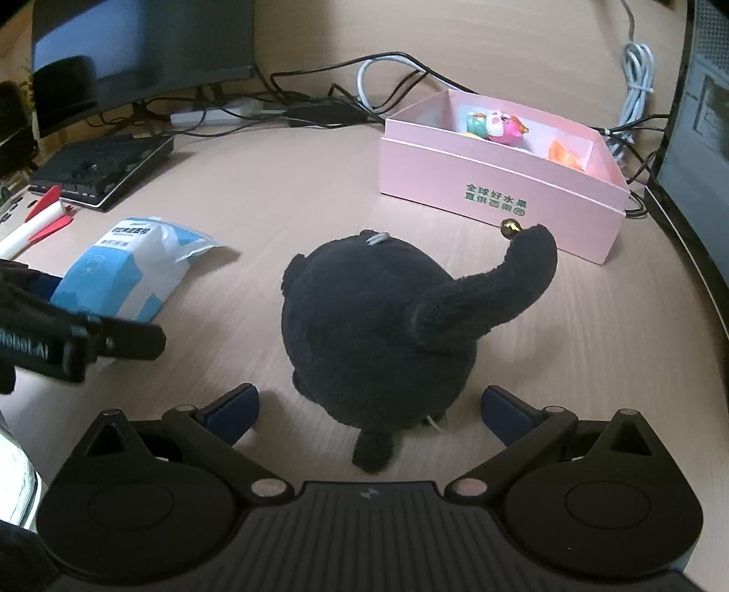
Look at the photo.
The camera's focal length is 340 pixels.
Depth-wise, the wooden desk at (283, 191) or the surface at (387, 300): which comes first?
the surface at (387, 300)

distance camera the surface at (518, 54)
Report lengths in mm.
approx. 320 mm

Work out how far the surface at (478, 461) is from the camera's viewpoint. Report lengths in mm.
approx. 133 mm

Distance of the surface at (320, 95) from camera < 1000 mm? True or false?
true

